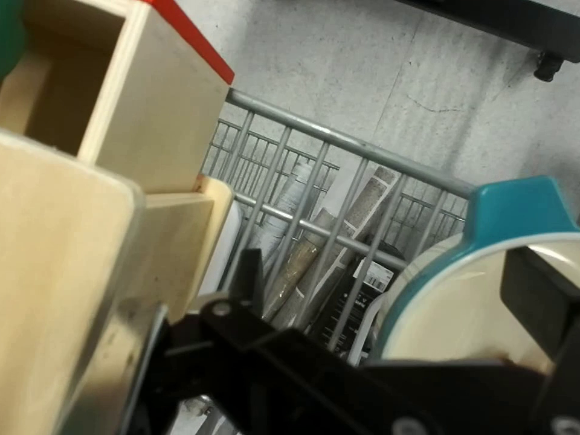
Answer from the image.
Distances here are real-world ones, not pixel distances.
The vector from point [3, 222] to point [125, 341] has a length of 5 cm.
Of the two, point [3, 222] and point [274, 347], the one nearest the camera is point [274, 347].
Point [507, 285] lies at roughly 16 cm from the camera.
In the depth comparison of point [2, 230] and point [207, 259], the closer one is point [2, 230].
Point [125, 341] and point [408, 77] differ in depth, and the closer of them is point [125, 341].
